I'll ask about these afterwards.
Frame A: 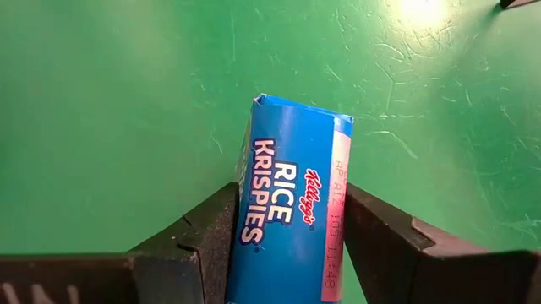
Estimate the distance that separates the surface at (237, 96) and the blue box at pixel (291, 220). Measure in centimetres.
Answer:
17.1 cm
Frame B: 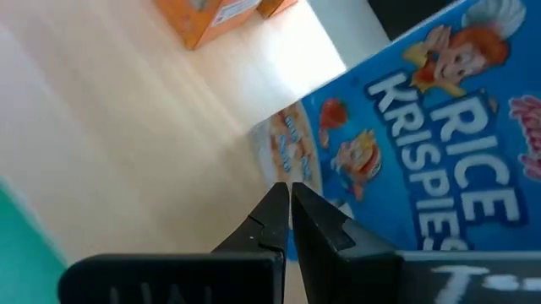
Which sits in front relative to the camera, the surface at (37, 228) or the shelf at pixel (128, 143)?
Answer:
The surface at (37, 228)
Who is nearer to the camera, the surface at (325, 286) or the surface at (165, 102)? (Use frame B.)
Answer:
The surface at (325, 286)
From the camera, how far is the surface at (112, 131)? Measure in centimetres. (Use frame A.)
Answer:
21.6 cm
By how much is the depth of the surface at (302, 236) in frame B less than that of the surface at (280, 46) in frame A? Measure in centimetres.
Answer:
17.2 cm
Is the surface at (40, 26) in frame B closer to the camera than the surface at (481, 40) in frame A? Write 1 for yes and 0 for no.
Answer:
1
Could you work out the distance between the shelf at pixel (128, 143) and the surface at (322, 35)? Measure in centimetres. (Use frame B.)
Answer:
15.1 cm
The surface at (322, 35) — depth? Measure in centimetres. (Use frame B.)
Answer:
19.7 cm
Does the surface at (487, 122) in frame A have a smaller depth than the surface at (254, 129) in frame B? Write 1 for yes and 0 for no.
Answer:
0
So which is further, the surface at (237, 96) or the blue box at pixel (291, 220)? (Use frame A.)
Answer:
The surface at (237, 96)
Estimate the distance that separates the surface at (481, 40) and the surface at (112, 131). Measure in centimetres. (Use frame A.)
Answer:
37.6 cm
